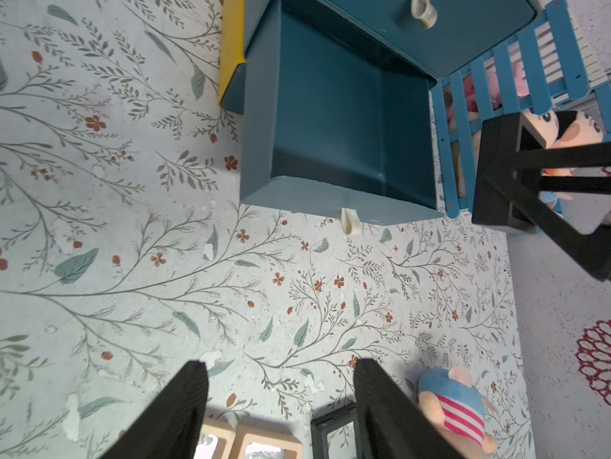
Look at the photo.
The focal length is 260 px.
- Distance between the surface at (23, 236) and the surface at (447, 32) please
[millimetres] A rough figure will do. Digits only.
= 356
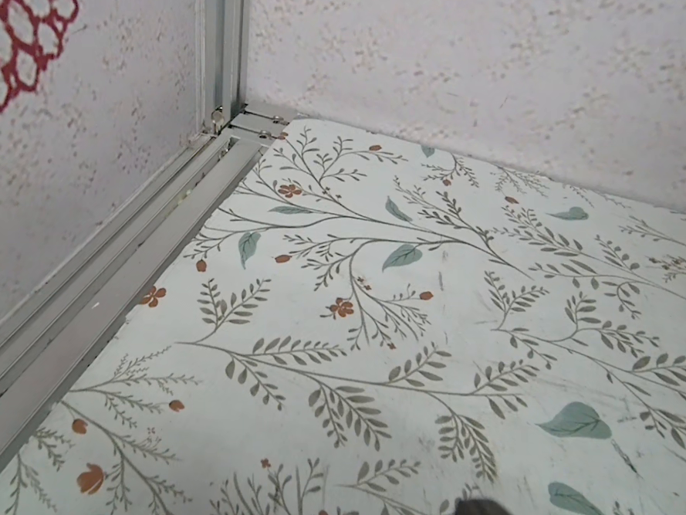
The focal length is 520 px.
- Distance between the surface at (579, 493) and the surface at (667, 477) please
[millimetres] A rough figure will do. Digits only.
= 42
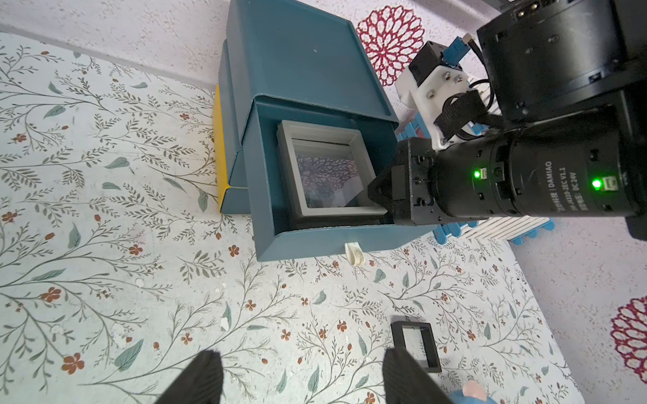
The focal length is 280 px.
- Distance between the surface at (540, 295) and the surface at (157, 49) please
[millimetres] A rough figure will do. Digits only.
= 986
